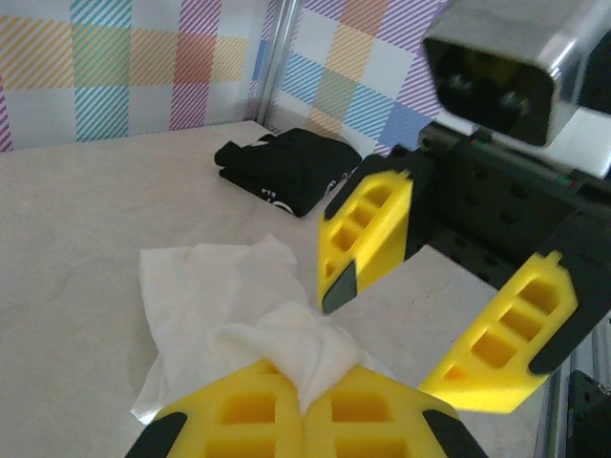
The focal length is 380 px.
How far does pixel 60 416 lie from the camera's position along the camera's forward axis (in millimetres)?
272

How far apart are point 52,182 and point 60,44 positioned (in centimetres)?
18.8

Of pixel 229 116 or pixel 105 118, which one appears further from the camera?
pixel 229 116

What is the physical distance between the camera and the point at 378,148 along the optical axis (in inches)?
30.56

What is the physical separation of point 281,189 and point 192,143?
0.690 feet

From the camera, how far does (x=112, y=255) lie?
1.347 ft

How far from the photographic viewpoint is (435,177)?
17.1 cm

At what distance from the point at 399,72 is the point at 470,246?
61.8cm

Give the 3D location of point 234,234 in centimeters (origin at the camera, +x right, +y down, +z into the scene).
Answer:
(-8.8, 0.5, 50.6)

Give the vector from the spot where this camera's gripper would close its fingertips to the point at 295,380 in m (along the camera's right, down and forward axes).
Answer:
(-0.002, -0.006, -0.020)

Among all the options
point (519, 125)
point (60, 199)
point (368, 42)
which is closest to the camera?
point (519, 125)

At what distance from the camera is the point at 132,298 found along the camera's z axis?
1.228ft

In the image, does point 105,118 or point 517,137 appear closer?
point 517,137

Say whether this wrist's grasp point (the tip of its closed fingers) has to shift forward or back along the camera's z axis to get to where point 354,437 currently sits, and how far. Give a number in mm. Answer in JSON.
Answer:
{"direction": "back", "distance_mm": 34}

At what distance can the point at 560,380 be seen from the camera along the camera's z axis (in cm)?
46.1

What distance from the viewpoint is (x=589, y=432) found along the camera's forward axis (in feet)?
1.261

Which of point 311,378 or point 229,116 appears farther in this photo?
point 229,116

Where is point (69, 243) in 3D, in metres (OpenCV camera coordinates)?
(-0.251, 0.015, 0.405)

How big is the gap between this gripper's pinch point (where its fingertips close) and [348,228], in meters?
0.077

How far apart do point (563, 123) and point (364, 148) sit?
0.699m

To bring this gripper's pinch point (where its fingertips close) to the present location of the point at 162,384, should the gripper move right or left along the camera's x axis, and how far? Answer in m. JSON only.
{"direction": "left", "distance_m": 0.114}

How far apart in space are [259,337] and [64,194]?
482mm

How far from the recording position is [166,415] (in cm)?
6.3

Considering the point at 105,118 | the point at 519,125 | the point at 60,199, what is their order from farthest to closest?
the point at 105,118, the point at 60,199, the point at 519,125

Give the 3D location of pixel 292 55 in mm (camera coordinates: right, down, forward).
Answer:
(-16, -384, 820)

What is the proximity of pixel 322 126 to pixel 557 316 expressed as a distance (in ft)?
2.514

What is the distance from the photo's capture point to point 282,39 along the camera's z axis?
79.4cm
